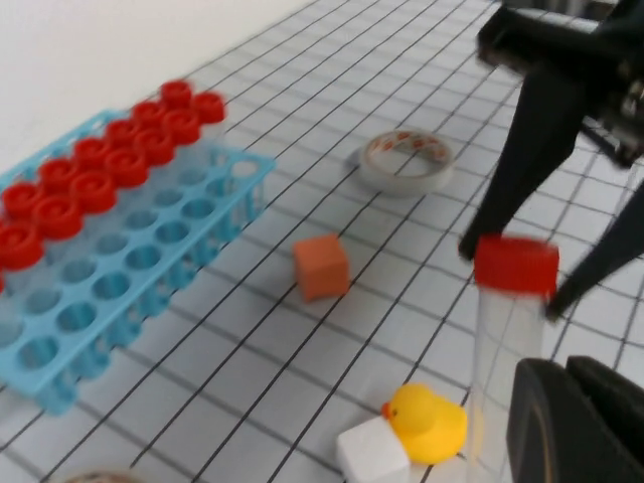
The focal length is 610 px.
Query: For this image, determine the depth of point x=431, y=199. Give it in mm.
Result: 579 mm
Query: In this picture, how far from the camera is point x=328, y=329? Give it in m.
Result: 0.461 m
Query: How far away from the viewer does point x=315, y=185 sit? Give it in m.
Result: 0.599 m
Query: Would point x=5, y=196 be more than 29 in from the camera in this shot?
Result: No
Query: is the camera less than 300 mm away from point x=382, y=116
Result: No
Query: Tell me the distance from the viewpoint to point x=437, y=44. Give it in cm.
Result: 84.1 cm
